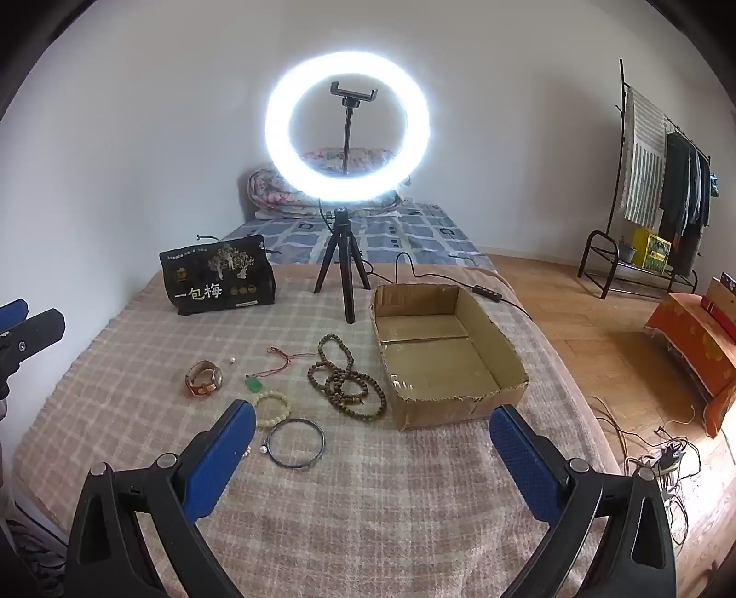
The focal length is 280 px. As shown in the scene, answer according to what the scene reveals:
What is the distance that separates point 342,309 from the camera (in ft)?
1.787

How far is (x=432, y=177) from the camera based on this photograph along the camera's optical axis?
62.10 inches

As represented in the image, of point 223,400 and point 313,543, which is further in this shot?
point 223,400

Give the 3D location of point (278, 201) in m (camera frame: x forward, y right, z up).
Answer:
(1.170, -0.417, 0.540)

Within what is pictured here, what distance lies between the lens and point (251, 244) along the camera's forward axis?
0.487 meters

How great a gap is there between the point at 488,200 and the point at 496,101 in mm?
694

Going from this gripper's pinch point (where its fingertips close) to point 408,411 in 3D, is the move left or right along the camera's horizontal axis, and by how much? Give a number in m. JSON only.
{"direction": "right", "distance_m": 0.039}

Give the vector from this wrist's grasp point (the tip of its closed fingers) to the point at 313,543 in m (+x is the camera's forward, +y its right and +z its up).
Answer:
(0.072, -0.054, -0.174)

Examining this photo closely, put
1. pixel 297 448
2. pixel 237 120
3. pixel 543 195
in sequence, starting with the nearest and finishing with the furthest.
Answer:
pixel 297 448 < pixel 237 120 < pixel 543 195

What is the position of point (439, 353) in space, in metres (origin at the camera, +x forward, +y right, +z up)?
(0.429, 0.109, -0.052)

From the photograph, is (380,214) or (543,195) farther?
(543,195)

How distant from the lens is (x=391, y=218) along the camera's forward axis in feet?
3.987

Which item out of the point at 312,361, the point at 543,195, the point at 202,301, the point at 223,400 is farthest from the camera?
the point at 543,195

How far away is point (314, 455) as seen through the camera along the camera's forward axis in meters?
0.287

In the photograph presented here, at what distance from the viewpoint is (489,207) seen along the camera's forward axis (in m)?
1.654

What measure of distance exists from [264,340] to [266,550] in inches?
13.11

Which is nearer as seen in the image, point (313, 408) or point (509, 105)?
point (313, 408)

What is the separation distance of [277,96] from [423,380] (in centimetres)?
47.2

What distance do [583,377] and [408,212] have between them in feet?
3.650

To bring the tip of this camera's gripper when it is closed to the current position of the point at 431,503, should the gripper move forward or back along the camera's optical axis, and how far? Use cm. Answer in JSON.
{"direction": "forward", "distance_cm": 10.9}

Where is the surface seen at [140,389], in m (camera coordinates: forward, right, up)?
(0.330, -0.365, -0.111)

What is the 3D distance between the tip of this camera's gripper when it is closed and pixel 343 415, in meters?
0.225

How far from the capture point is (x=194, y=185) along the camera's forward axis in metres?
0.778

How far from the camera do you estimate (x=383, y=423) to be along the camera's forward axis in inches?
12.85

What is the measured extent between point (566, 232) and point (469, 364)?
6.385 ft

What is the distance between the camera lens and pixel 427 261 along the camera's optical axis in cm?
79.4

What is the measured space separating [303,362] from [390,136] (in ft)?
5.067
